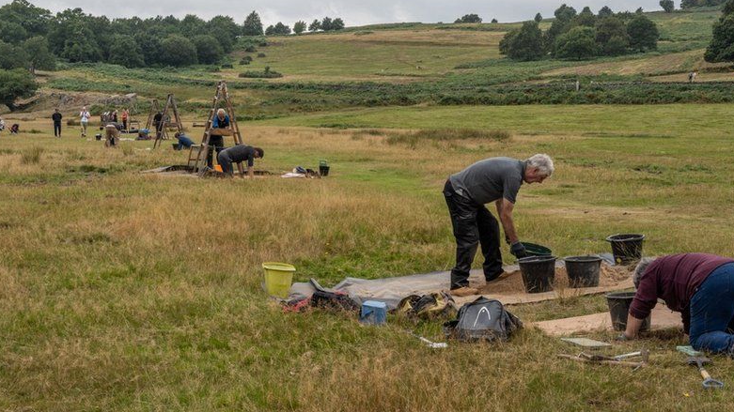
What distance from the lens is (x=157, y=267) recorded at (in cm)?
1007

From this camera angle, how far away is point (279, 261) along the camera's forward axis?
10939mm

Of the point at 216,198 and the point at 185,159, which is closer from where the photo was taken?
the point at 216,198

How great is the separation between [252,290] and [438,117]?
1821 inches

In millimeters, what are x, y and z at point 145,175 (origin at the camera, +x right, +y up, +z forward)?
(-5648, 766, 20639)

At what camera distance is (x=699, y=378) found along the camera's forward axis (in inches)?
243

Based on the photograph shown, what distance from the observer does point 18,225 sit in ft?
42.3

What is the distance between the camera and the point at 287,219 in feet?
44.1

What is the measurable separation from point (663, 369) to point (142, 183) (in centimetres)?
1479

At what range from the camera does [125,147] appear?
31.1m

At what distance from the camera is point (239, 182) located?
19108 mm

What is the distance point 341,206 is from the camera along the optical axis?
14.7m

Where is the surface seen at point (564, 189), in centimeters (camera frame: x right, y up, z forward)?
(499, 43, 2096)

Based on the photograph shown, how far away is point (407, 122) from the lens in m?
51.6

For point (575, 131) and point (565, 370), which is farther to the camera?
point (575, 131)

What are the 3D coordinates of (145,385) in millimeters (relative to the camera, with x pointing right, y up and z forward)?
(-1659, -1343, 6064)

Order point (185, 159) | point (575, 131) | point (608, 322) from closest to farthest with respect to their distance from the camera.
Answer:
point (608, 322) → point (185, 159) → point (575, 131)

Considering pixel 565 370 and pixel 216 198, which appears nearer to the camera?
pixel 565 370

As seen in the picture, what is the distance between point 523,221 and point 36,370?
32.2ft

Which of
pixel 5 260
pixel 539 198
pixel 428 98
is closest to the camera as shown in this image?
pixel 5 260

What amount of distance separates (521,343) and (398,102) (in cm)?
6396

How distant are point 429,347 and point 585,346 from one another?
134 cm

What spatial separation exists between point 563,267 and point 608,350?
374cm
